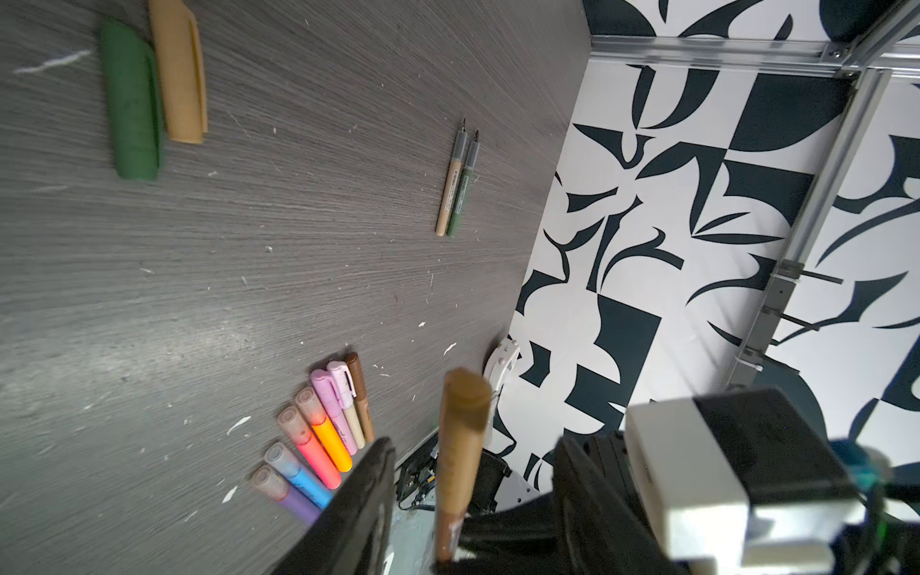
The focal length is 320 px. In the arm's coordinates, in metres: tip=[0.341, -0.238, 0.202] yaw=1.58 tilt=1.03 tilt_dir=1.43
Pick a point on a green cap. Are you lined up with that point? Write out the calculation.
Green cap: pixel (132, 99)
Where the gripper would land if lowered vertically: (171, 267)
Gap right in the image ≈ 0.014 m, ignoring height (the point only appears left of the landing spot because of the viewpoint)
Gap up in the image ≈ 0.076 m
Image right, in the arm's axes = (cos(yaw), sin(yaw)) = (cos(1.58), sin(1.58)) = (-0.009, 1.000)
Image up, in the arm's axes = (-sin(yaw), cos(yaw)) = (-1.000, -0.009)
Move = gap right · image right + gap up · image up = 0.014 · (-0.009, 1.000) + 0.076 · (-1.000, -0.009) = (-0.076, 0.013) m
Goal = tip + move = (0.341, -0.238) + (-0.076, 0.013) = (0.265, -0.225) m
Distance to move = √((-0.076)² + 0.013²) = 0.077 m
Lined up (within 0.02 m)? 0.077 ≥ 0.02, so no
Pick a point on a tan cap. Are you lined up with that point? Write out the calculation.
Tan cap: pixel (178, 74)
Where the gripper would land if lowered vertically: (171, 267)
Gap right in the image ≈ 0.034 m
Gap up in the image ≈ 0.084 m
Image right, in the arm's axes = (cos(yaw), sin(yaw)) = (cos(1.58), sin(1.58)) = (-0.009, 1.000)
Image up, in the arm's axes = (-sin(yaw), cos(yaw)) = (-1.000, -0.009)
Move = gap right · image right + gap up · image up = 0.034 · (-0.009, 1.000) + 0.084 · (-1.000, -0.009) = (-0.084, 0.033) m
Goal = tip + move = (0.341, -0.238) + (-0.084, 0.033) = (0.257, -0.205) m
Distance to move = √((-0.084)² + 0.033²) = 0.090 m
Lined up (within 0.02 m)? 0.090 ≥ 0.02, so no
